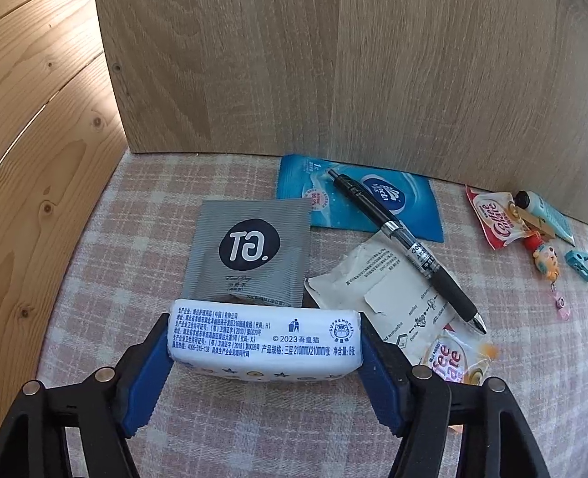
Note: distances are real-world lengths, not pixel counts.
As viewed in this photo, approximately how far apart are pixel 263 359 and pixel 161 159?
0.984 feet

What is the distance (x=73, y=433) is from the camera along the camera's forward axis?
14.9 cm

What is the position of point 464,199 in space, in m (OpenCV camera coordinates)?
(0.219, -0.050, 0.307)

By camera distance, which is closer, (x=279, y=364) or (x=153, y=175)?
(x=279, y=364)

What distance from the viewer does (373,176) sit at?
0.309 metres

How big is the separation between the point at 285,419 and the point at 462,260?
0.235m

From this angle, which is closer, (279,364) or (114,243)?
(279,364)

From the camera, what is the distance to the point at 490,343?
0.709 feet

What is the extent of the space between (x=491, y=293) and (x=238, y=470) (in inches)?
11.66

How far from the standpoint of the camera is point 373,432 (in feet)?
0.597

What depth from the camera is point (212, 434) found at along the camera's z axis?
0.176 metres

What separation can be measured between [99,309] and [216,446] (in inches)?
6.57

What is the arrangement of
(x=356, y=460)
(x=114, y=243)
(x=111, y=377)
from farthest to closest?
1. (x=114, y=243)
2. (x=356, y=460)
3. (x=111, y=377)

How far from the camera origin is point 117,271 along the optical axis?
0.236 m

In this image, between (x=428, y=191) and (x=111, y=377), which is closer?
(x=111, y=377)

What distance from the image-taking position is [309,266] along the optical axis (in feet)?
0.824

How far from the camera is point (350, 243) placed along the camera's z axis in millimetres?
266

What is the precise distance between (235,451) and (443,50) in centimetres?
38.4

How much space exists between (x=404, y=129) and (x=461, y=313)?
7.63 inches

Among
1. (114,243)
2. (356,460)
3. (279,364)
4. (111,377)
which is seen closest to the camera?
(111,377)

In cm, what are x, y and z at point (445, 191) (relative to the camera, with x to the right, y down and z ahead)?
(19.1, -5.9, 31.1)

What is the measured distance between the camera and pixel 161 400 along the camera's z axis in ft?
0.605

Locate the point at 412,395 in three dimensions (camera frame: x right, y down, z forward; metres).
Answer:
(0.037, 0.046, 0.069)
